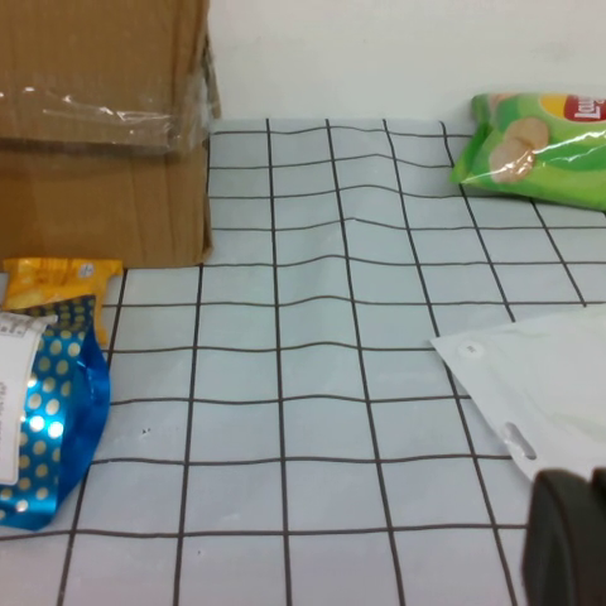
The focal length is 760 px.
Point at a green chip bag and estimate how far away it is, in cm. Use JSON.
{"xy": [601, 154], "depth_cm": 54.9}
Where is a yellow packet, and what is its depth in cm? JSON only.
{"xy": [37, 280], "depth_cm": 44.8}
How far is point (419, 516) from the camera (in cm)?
37.2
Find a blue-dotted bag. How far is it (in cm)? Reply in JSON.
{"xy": [65, 413], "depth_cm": 34.6}
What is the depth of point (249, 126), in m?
0.636
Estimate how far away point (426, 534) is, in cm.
36.6
